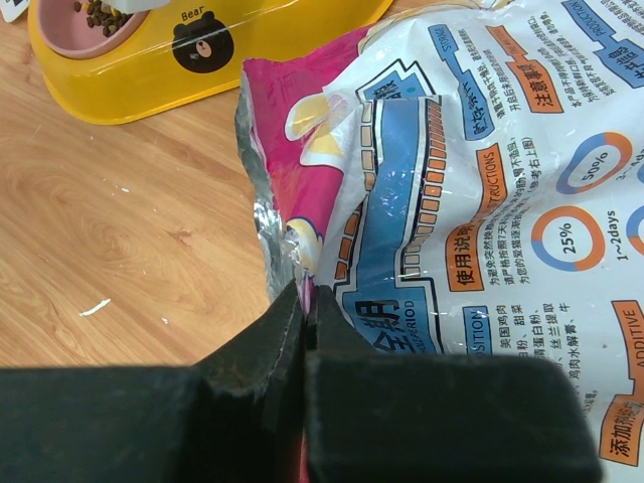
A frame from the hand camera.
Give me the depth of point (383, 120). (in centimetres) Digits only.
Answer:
15.1
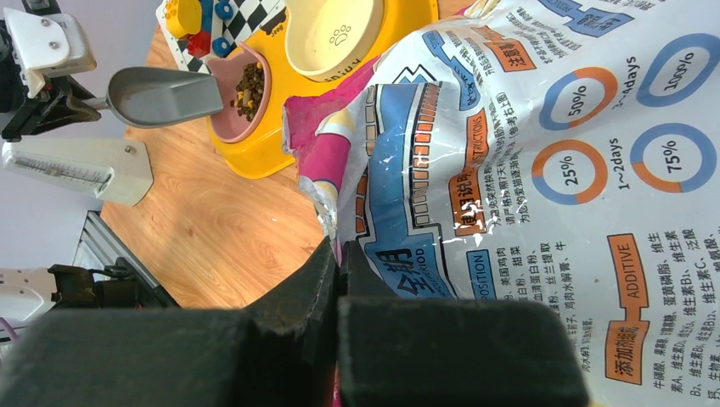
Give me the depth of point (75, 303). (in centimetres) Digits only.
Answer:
54.5
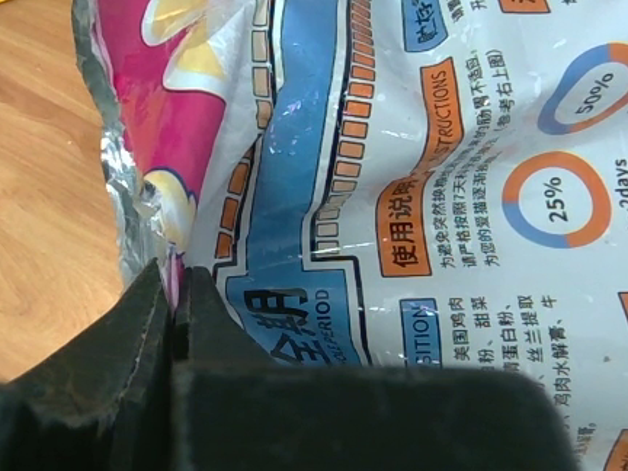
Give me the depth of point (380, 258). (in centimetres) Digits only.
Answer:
16.9
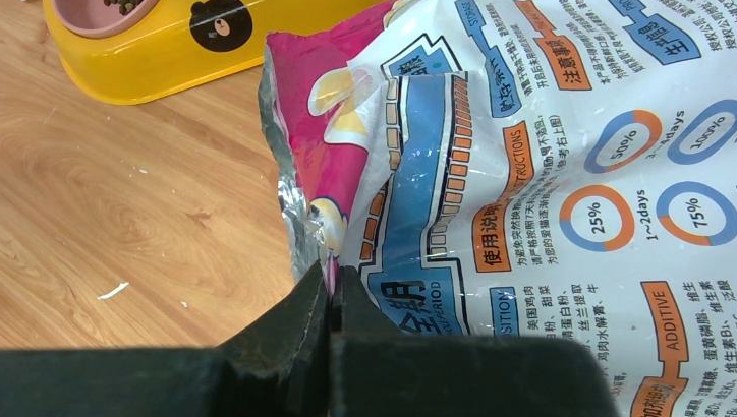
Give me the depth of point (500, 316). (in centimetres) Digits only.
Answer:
16.0
